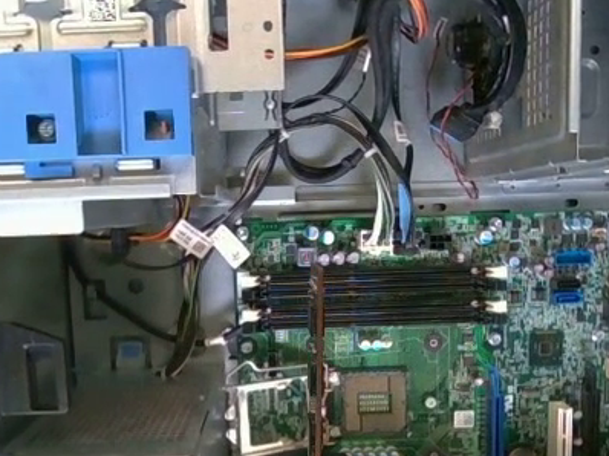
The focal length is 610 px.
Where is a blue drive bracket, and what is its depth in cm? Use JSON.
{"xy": [54, 114], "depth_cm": 21.7}
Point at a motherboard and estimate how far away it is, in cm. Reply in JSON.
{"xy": [473, 335], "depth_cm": 38.3}
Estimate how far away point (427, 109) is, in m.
0.37
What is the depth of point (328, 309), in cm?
37.4
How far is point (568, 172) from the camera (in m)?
0.27
